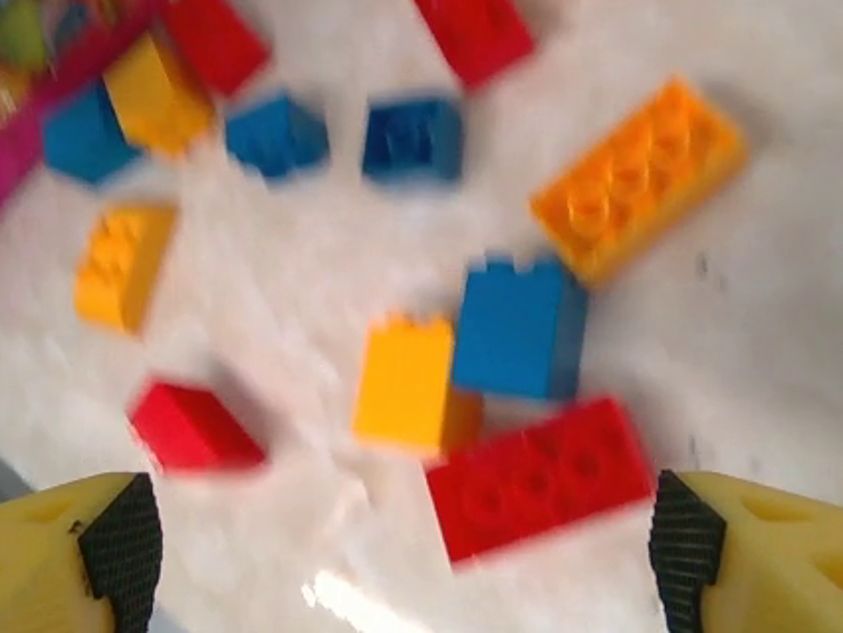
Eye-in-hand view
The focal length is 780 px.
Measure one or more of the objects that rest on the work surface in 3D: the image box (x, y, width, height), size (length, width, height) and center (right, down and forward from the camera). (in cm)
blue toy brick: [452, 256, 137, 145]; [4.2, 3.3, 3.2]; [3.4, 0.6, 25.4] cm
yellow toy brick: [353, 317, 129, 137]; [4.1, 3.4, 3.2]; [0.3, 2.4, 26.6] cm
blue toy brick: [363, 95, 101, 90]; [3.4, 3.4, 2.4]; [-0.1, -6.3, 29.2] cm
blue toy brick: [224, 93, 105, 88]; [3.3, 2.3, 3.1]; [-5.8, -7.1, 31.8] cm
yellow toy brick: [75, 202, 102, 131]; [5.8, 3.1, 2.0]; [-13.4, -2.4, 35.2] cm

